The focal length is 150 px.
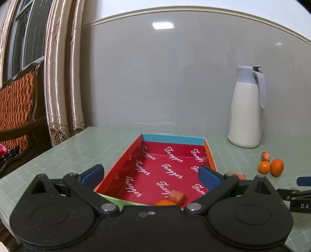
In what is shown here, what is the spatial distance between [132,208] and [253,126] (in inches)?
17.91

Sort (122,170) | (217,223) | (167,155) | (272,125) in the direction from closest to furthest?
(217,223)
(122,170)
(167,155)
(272,125)

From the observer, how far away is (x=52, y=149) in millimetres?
399

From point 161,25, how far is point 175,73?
226mm

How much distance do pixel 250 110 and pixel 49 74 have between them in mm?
809

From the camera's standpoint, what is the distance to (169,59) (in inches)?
20.80

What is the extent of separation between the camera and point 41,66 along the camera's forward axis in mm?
544

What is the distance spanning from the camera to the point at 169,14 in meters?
0.465

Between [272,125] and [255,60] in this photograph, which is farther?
[272,125]

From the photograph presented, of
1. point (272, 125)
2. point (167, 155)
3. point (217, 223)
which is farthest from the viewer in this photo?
point (272, 125)

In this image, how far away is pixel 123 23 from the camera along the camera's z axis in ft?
1.701

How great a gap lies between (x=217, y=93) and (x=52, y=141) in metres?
0.790

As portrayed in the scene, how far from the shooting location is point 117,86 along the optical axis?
614 millimetres

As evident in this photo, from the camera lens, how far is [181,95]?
0.560 metres

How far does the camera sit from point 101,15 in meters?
0.542

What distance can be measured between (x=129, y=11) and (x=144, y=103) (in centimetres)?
45.7

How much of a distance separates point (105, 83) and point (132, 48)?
204 mm

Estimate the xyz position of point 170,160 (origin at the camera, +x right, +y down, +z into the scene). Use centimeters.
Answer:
(4.5, 7.2, 35.6)

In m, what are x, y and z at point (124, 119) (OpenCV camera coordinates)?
(-0.126, -0.056, 0.650)

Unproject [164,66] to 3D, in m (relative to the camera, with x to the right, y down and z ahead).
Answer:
(0.048, -0.260, 0.543)

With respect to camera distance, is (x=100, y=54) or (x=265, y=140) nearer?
(x=265, y=140)

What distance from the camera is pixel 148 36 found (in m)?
0.516

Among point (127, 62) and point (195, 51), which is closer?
point (195, 51)
